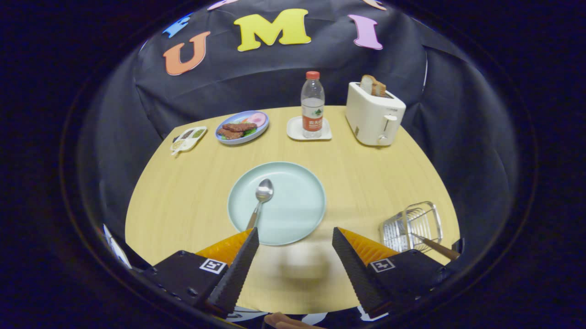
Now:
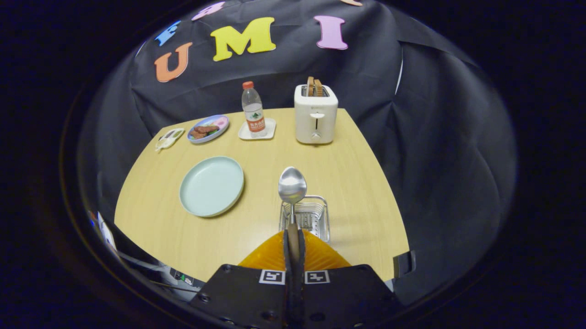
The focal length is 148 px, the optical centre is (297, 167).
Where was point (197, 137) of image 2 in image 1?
[231, 137]
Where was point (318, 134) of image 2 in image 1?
[385, 136]
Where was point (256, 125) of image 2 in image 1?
[316, 123]
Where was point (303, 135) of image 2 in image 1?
[369, 136]
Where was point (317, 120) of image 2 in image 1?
[387, 122]
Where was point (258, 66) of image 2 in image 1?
[292, 59]
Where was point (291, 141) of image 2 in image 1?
[352, 143]
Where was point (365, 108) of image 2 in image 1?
hidden
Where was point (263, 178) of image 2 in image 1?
[340, 186]
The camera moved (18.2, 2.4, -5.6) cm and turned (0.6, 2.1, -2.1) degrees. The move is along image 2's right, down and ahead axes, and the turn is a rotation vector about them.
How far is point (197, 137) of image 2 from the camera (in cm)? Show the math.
In image 1: (231, 137)
Lens distortion: too large to triangulate
Estimated depth ~ 49.9 cm
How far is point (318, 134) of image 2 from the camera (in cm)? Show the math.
In image 1: (385, 136)
Lens distortion: too large to triangulate
Estimated depth ~ 43.6 cm
